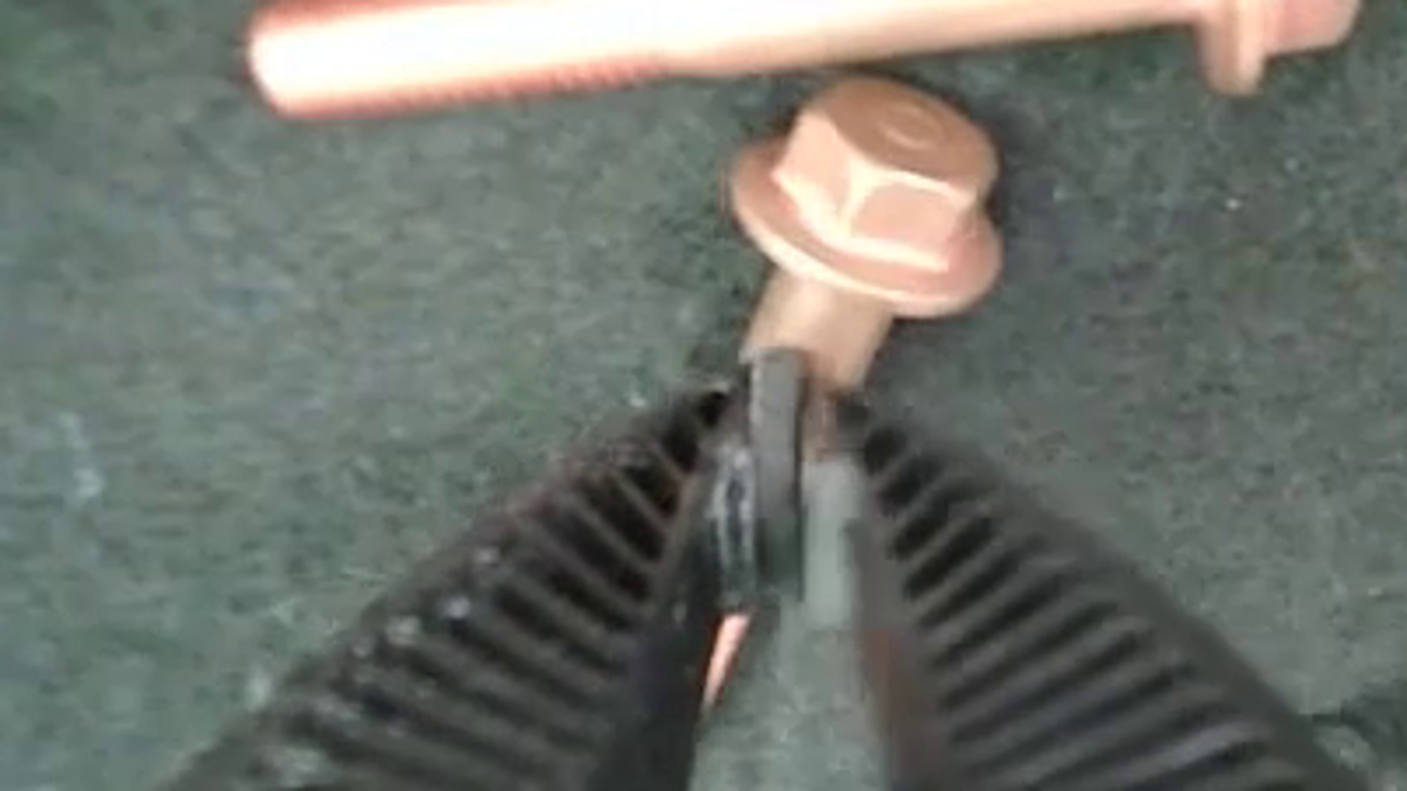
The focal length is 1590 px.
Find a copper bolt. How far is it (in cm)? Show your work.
Position in the image: (859, 201)
Edges: (765, 292), (985, 136)
Span in pixels = √((985 - 765)² + (292 - 136)²) = 270 px
Real span ≈ 2.1 cm
Distance = focal length · real span / span in pixels = 1590 · 2.1 / 270 = 12.4 cm
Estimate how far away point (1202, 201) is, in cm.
12.7
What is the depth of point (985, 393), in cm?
13.5
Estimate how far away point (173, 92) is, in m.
0.121
